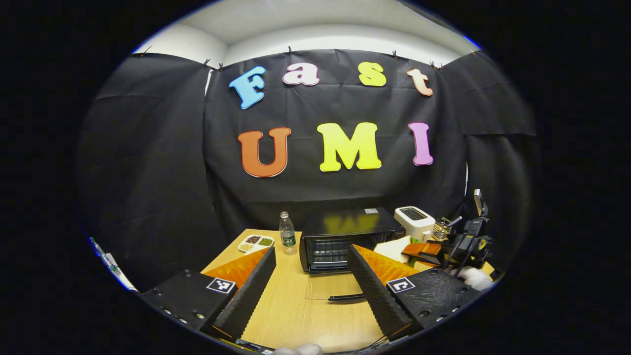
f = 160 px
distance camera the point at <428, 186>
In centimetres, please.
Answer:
Approximately 79.1 cm.
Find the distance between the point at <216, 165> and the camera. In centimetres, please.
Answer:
Approximately 79.0 cm.
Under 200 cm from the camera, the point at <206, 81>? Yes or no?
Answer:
Yes.
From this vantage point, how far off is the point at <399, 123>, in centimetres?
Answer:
Approximately 77.8 cm.
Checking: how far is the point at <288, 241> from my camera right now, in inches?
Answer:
Approximately 23.1 in.
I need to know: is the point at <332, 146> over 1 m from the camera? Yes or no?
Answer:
No.
